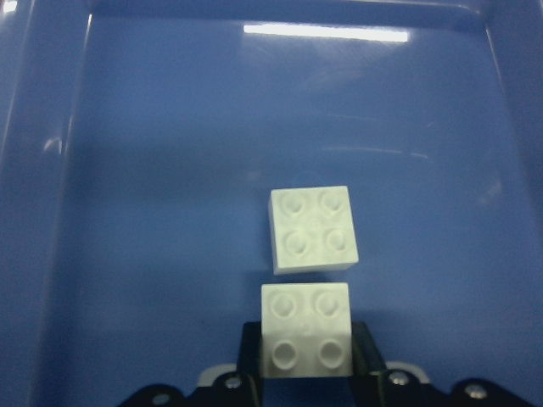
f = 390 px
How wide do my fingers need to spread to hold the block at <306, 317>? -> around 3.2 cm
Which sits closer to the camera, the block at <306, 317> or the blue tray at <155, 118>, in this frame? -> the block
